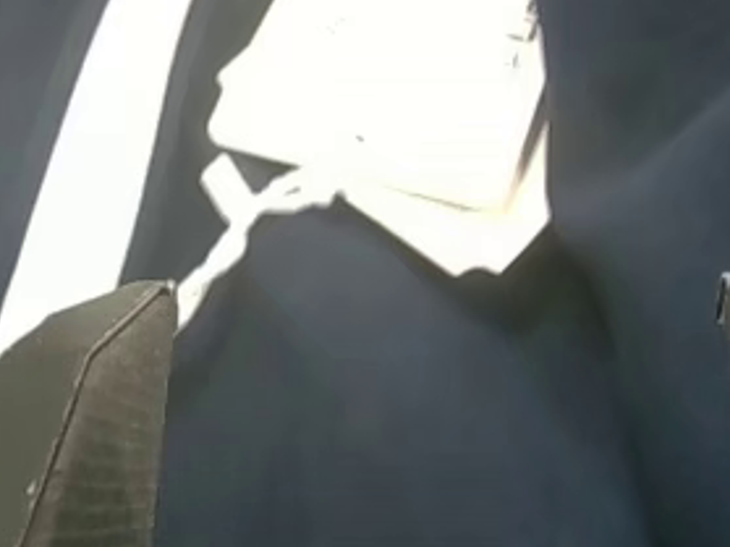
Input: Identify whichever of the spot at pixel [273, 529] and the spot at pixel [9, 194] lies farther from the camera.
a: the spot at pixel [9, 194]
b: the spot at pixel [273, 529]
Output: a
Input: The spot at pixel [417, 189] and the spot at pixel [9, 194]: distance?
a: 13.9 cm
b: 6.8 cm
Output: b
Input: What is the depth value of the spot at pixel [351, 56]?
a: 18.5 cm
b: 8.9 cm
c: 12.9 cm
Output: a
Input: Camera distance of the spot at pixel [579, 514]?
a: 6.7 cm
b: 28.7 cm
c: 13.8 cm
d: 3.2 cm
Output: c
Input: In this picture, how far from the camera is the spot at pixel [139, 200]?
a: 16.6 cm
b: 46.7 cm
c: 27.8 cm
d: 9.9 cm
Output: a
